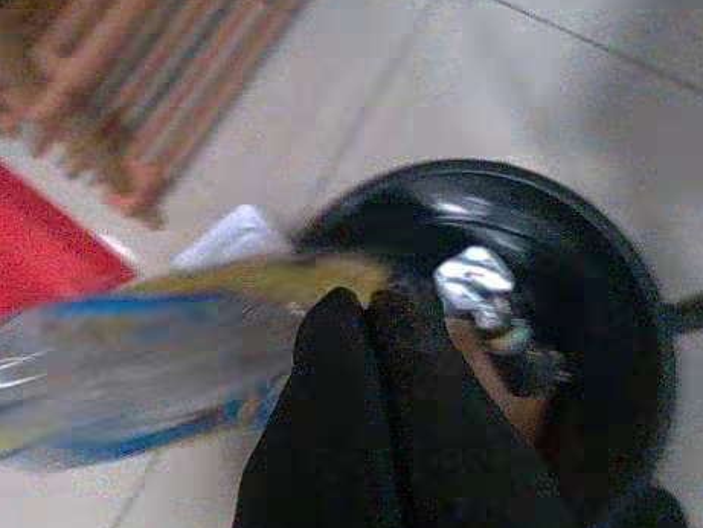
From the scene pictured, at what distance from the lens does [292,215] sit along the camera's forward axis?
25.85 inches

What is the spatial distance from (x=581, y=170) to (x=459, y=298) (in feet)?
0.82

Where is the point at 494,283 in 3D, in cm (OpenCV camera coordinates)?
(12.0, 1.6, 52.7)

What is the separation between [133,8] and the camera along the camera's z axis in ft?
1.32

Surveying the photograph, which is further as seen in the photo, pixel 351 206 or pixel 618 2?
pixel 618 2

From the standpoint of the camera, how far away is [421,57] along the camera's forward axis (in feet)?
2.29

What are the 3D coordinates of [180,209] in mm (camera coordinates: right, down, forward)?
(-181, -57, 651)

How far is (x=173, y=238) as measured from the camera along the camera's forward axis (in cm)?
64.4

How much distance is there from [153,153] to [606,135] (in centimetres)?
47.7

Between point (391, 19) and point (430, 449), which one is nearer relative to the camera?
point (430, 449)

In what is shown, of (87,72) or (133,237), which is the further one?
(133,237)

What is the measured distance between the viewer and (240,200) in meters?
0.66

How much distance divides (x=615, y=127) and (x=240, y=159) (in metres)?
0.41

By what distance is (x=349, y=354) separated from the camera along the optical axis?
7.3cm

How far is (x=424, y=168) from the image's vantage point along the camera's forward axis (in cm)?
41.7

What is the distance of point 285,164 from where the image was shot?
2.194ft

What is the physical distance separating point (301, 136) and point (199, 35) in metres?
0.17
